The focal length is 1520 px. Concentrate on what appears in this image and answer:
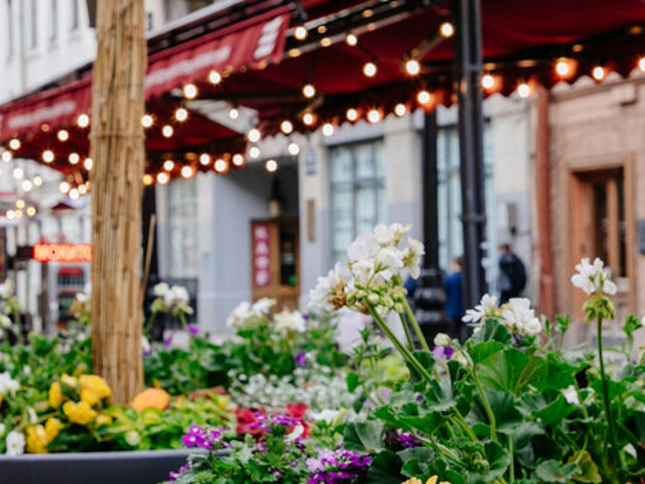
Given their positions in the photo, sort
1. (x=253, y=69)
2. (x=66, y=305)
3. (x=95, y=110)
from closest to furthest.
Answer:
(x=95, y=110), (x=66, y=305), (x=253, y=69)

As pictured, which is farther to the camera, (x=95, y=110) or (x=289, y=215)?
(x=289, y=215)

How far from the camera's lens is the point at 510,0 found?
8.93 metres

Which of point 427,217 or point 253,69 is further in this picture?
point 427,217

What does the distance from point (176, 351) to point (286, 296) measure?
23532mm

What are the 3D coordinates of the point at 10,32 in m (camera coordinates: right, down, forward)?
(-8.39, -5.63, 41.08)

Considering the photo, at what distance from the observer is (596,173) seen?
21.1 meters

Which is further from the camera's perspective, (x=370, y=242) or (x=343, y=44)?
(x=343, y=44)

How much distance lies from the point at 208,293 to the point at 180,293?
24309 mm

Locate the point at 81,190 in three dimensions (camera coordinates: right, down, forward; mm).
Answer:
(-2392, -512, 15176)

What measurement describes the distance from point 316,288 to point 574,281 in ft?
1.70

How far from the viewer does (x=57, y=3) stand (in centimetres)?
3732

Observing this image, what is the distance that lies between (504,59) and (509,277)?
887 centimetres

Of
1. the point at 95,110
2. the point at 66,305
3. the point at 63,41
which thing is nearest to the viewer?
the point at 95,110

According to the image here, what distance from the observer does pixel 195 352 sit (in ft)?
17.2

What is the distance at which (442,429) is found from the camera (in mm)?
2500

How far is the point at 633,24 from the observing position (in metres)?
9.13

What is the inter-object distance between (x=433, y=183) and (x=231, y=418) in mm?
7683

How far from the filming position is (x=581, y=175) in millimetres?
21206

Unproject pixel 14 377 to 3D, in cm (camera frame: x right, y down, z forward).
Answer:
(-90, 40, 446)

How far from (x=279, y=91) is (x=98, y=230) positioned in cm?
716

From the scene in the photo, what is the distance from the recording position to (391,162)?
23980 mm

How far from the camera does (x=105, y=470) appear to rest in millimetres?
3370
